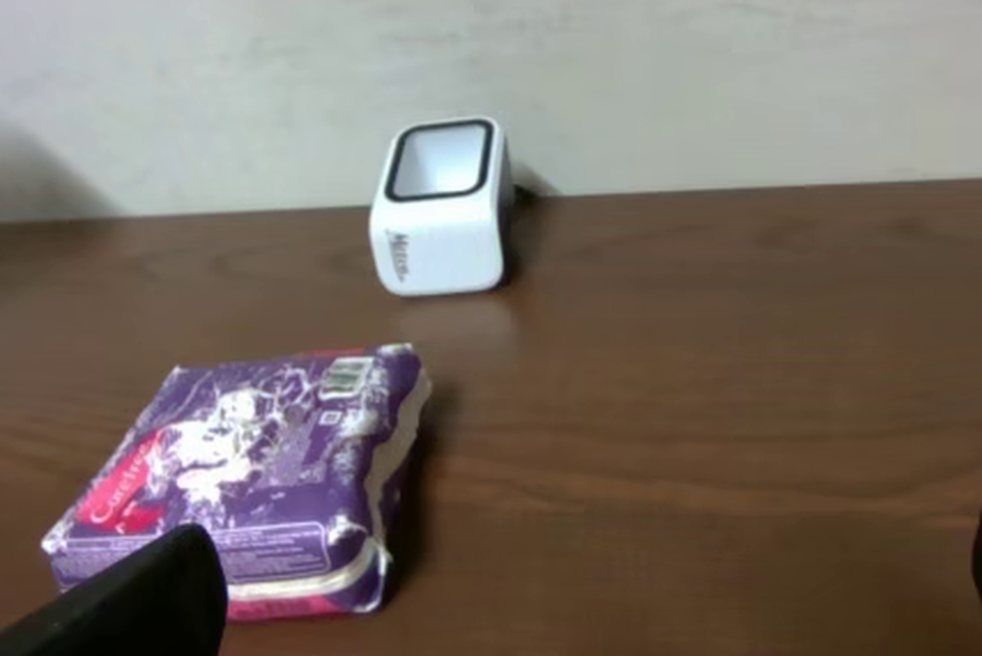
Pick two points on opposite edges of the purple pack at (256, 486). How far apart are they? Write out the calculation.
Real span ≈ 12.7 cm
Edges: (78, 499), (402, 477)
Span in pixels = √((402 - 78)² + (499 - 477)²) = 325 px
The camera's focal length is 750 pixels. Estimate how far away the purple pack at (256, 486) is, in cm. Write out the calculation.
Depth = focal length × real span / span in pixels = 750 × 12.7 / 325 = 29.3 cm
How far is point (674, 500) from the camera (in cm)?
32.8
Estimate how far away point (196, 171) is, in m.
0.698
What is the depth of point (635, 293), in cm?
48.4
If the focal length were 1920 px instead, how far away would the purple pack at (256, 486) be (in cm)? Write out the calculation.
Depth = focal length × real span / span in pixels = 1920 × 12.7 / 325 = 75.0 cm
